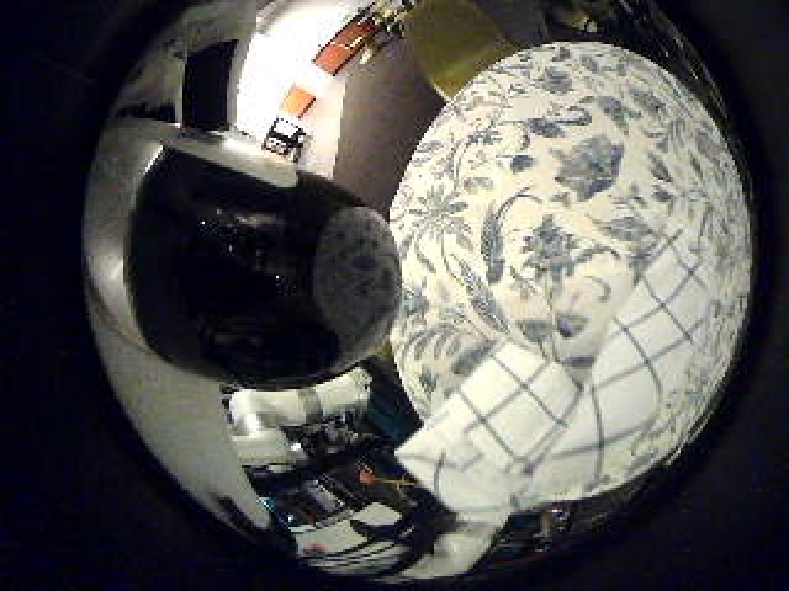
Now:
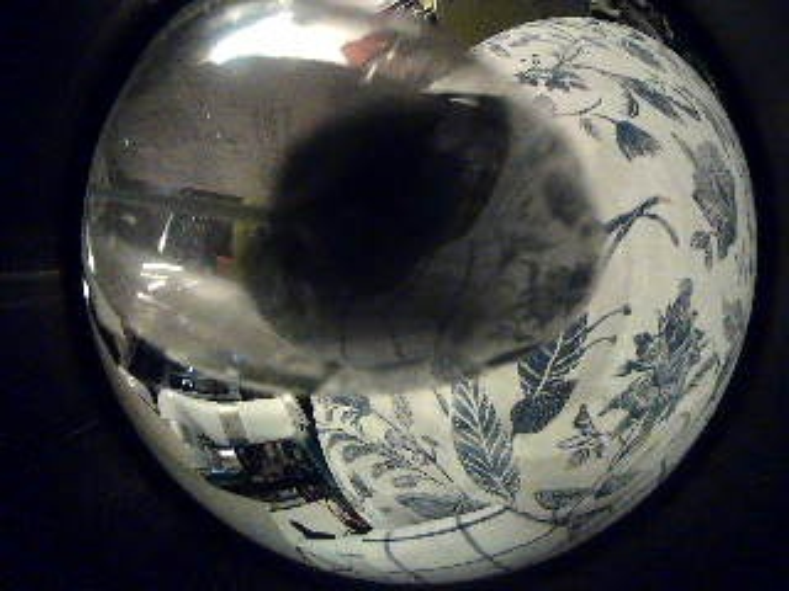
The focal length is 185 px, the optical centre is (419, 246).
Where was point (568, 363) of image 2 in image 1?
[498, 252]
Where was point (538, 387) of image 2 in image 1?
[491, 263]
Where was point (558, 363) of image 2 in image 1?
[495, 253]
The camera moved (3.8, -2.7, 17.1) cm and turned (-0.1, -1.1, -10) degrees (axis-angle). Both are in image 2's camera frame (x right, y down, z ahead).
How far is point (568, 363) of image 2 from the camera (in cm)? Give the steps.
In image 1: (498, 252)
Lens distortion: too large to triangulate
Depth by eye: about 6.0 cm
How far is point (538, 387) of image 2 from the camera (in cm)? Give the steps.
In image 1: (491, 263)
Lens distortion: too large to triangulate
Depth by eye: about 6.3 cm
